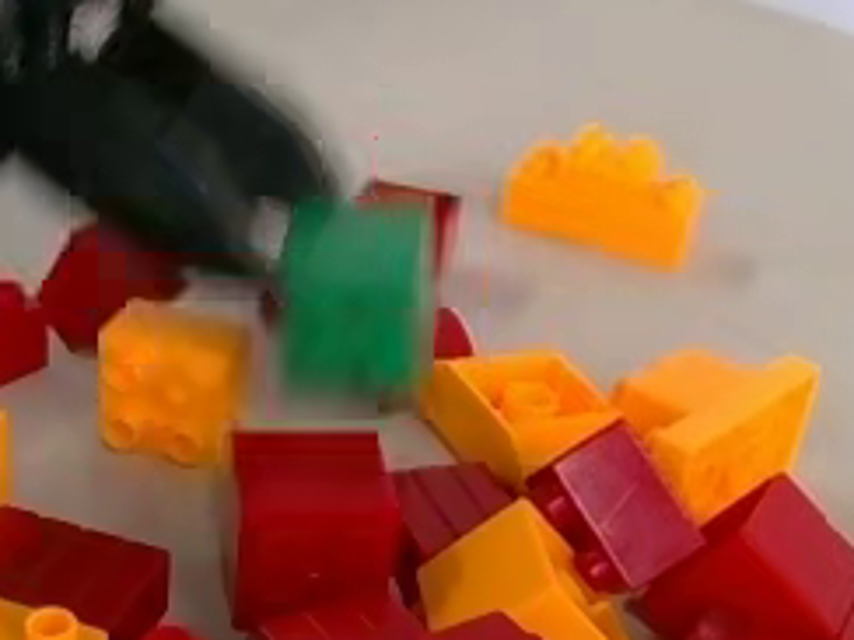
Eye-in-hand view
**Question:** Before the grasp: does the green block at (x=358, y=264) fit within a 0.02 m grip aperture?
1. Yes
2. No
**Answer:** 2. No

